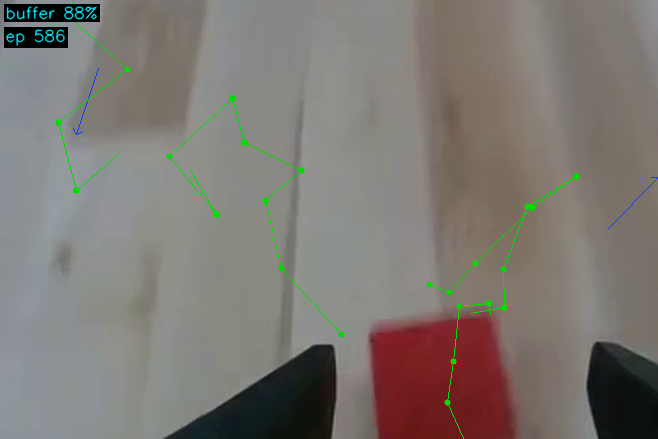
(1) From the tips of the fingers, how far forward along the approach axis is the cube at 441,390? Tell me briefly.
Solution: Around 6 mm forward.
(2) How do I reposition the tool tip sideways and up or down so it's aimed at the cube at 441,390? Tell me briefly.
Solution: Shift it 4 mm to the left and 9 mm down.
